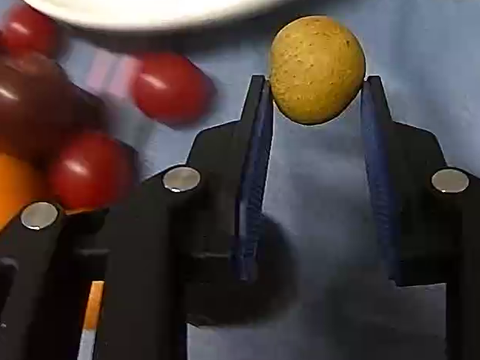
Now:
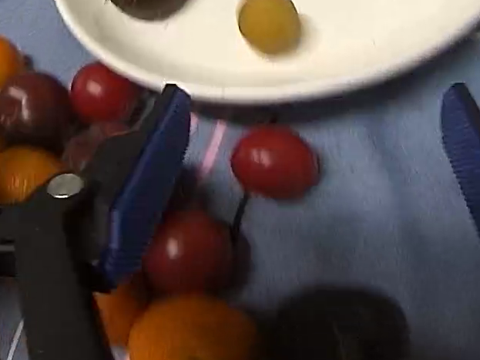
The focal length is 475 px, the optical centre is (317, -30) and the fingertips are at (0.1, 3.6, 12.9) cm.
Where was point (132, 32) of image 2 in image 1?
out of view
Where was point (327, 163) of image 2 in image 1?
[221, 88]
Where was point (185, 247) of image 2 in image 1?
[83, 166]
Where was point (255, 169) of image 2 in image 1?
[151, 96]
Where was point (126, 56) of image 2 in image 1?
out of view
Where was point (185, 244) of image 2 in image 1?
[83, 163]
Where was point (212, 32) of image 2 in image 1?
out of view
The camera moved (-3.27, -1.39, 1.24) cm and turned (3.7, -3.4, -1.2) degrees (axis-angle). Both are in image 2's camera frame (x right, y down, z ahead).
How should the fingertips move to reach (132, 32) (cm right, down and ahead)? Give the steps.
In image 1: out of view, so can't triangulate
Estimated depth ≈ 20.7 cm
Right of the camera ≈ -8.6 cm
Down from the camera ≈ 2.9 cm
Offset = (right, down, depth) - fingertips = (-8.6, 2.9, 20.7) - (0.1, 3.6, 12.9) = (-8.7, -0.7, 7.8) cm
Is that point where the fingertips would close? no
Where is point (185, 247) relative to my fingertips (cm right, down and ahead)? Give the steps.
In image 1: (83, 166)
Lens distortion: too large to triangulate
Estimated depth ≈ 12.9 cm
Right of the camera ≈ -4.2 cm
Down from the camera ≈ 8.9 cm
Offset = (right, down, depth) - fingertips = (-4.2, 8.9, 12.9) - (0.1, 3.6, 12.9) = (-4.3, 5.3, 0.0) cm
Is that point where the fingertips would close? no
